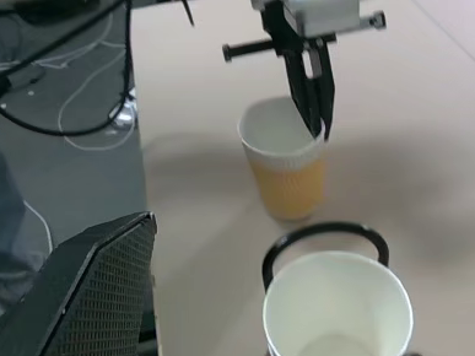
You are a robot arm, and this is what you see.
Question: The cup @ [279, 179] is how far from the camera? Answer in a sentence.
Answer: The distance from the camera to the cup @ [279, 179] is 38.4cm.

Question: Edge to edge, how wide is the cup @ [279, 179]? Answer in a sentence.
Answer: The span of the cup @ [279, 179] from edge to edge is 6.1cm.

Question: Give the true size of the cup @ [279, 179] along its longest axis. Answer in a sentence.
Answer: In the real world, the longest dimension of the cup @ [279, 179] is about 10.4cm.

